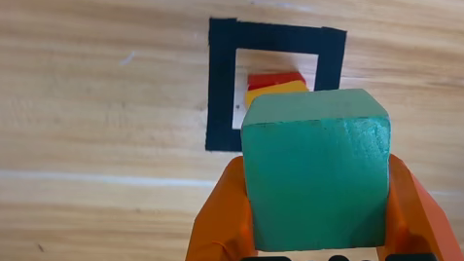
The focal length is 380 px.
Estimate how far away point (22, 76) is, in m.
0.278
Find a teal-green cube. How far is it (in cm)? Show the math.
Location: (314, 147)
Opposite edges: (245, 173), (387, 166)
Size in pixels = sqrt((387 - 245)^2 + (173 - 166)^2) = 142 px
Actual size: about 4.2 cm
Distance = focal length * actual size / size in pixels = 380 * 4.2 / 142 = 11.2 cm
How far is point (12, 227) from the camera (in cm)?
31.6
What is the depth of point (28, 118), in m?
0.288
